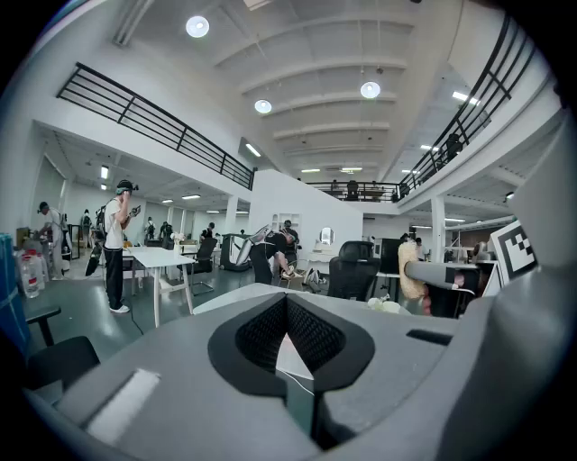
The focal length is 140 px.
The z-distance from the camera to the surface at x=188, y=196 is 4.37 m.
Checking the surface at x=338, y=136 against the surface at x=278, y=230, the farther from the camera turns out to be the surface at x=338, y=136.
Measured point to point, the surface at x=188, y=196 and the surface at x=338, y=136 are 6.76 m apart.
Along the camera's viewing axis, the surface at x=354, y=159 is 6.29 m out.
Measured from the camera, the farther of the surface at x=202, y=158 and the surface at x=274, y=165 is the surface at x=274, y=165.
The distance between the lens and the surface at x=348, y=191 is 5.33 m.
